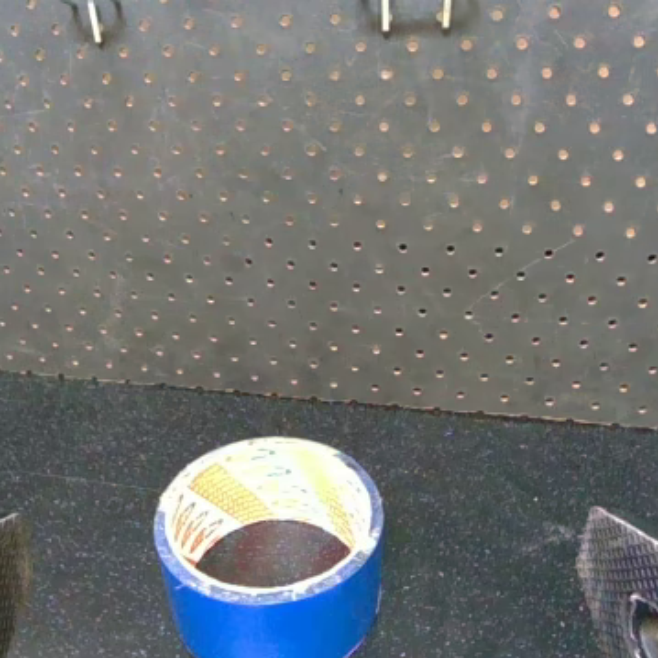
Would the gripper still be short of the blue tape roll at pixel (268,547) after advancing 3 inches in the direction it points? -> yes
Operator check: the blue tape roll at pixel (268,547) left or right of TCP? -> left
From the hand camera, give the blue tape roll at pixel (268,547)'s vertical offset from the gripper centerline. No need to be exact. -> down: 6 inches
